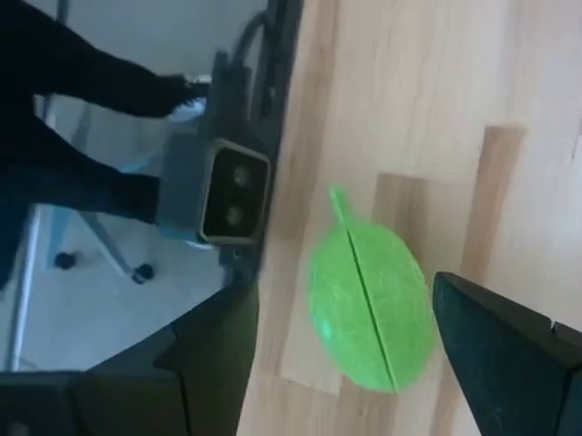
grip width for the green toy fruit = 4.6 centimeters.
